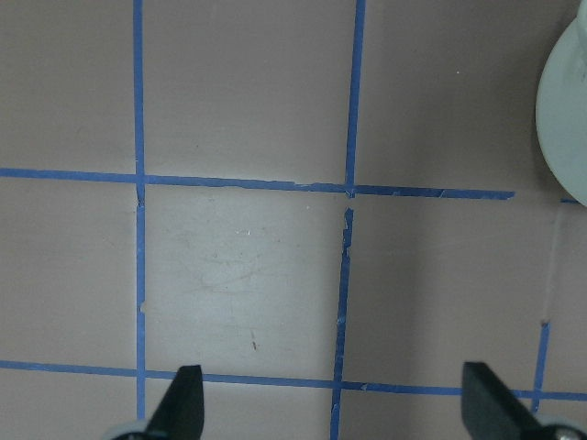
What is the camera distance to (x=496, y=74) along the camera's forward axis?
1.497ft

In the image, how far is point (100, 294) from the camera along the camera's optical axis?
1.667 ft

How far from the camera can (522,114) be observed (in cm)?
46.2

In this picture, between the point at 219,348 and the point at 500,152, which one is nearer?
the point at 500,152

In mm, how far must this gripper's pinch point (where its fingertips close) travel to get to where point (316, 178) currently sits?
336

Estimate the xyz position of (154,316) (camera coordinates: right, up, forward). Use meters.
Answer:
(-0.172, -0.117, 0.510)

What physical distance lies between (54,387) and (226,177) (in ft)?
1.128

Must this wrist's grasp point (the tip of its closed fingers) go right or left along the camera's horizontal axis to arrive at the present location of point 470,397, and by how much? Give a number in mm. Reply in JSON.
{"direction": "right", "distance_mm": 44}

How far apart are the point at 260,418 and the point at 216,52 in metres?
0.436

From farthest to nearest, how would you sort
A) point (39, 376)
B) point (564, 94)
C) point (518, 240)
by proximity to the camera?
point (39, 376) → point (518, 240) → point (564, 94)

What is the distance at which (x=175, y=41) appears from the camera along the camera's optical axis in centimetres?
46.2

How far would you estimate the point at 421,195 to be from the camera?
47.9 cm

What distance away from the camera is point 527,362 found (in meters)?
0.504

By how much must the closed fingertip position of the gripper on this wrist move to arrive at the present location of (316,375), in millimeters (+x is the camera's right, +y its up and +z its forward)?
(12, -131, 354)

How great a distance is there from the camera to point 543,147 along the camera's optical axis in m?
0.449

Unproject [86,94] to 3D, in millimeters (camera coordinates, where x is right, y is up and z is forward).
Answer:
(-235, 139, 473)

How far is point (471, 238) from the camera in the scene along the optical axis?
0.484 meters

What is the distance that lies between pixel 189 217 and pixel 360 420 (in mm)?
323

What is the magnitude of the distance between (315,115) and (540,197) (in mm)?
269

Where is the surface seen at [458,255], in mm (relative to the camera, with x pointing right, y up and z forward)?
(185, -42, 488)

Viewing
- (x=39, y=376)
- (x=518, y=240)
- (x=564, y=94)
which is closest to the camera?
(x=564, y=94)

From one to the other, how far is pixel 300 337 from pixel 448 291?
18.3cm

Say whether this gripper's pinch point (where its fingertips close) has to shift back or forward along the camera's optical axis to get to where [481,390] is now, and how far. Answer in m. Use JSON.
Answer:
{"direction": "back", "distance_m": 0.031}

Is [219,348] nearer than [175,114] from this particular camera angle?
No

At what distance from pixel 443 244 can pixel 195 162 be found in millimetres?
297

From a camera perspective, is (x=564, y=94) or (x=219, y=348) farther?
(x=219, y=348)

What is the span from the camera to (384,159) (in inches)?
18.65
